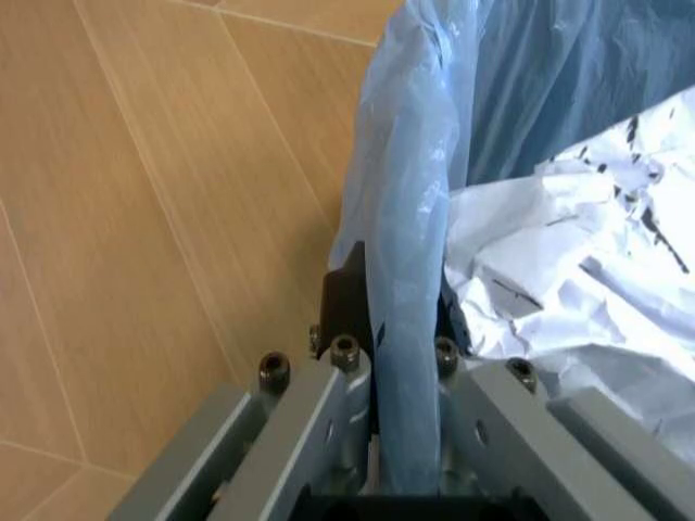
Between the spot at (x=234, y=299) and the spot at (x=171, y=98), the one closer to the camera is the spot at (x=234, y=299).
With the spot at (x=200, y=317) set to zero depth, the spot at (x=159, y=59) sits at 0.09m.
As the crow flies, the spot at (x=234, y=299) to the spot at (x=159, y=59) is 0.26m.
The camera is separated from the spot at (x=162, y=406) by 0.31m.
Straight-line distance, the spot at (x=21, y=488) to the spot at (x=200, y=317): 0.17m.
